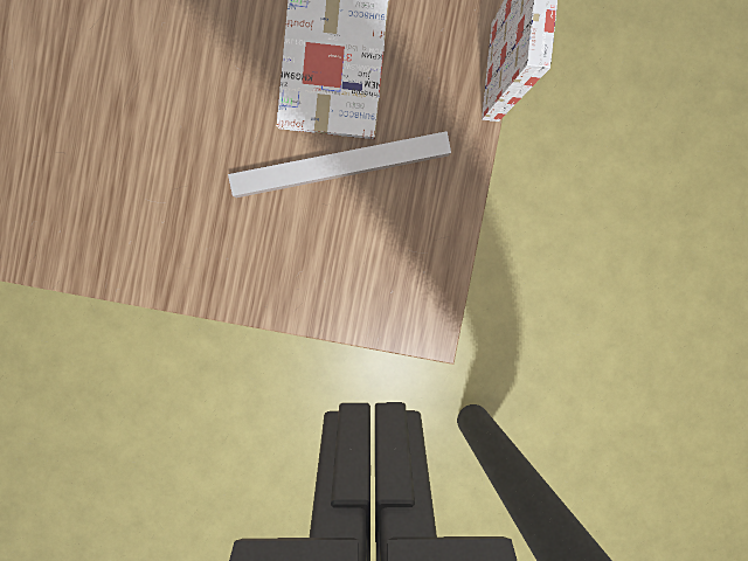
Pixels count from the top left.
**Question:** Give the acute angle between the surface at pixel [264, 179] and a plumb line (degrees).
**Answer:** 90

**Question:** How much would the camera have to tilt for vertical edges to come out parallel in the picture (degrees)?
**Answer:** 87

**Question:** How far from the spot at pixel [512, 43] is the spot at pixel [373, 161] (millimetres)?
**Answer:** 197

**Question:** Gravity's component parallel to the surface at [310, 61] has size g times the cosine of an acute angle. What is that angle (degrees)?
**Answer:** 90

